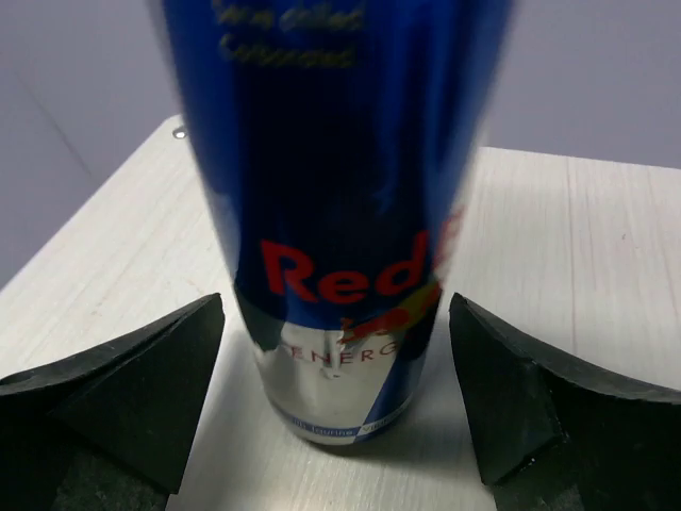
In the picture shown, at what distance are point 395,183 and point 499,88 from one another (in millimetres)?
344

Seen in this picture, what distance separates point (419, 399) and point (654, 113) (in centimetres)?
34.1

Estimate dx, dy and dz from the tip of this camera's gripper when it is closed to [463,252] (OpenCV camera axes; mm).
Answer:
(54, -19, 30)

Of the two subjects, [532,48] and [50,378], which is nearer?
[50,378]

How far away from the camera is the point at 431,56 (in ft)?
0.17

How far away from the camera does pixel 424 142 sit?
0.06 metres

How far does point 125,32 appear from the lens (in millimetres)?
412

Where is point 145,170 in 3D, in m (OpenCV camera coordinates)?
(-0.114, -0.046, 0.232)

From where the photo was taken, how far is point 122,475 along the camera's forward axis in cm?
8.6

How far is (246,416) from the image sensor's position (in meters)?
0.14

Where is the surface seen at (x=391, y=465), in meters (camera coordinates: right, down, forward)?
(0.013, 0.066, 0.129)

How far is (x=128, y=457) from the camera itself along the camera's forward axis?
0.287 ft

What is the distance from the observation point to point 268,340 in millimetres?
94

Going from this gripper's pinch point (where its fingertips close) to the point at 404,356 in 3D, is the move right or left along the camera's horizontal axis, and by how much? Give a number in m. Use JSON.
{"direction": "right", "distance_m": 0.019}

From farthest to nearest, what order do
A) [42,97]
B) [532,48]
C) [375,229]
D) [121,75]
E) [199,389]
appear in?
[42,97] > [121,75] > [532,48] > [199,389] > [375,229]

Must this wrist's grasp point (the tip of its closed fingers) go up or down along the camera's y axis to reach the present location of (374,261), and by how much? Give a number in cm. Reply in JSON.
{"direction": "up", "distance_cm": 1.7}

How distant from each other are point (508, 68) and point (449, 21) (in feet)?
1.11

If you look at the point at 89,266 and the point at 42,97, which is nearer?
the point at 89,266

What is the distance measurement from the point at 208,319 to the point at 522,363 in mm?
94

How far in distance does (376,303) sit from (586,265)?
128mm

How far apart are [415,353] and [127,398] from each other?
0.07 meters

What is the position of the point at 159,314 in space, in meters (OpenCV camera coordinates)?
(-0.078, 0.025, 0.171)

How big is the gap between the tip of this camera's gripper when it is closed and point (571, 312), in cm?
9.0

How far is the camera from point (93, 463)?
0.08 meters

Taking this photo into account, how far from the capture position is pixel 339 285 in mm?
76

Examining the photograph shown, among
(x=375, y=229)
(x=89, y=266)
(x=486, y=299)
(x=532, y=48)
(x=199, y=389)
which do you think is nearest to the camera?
(x=375, y=229)
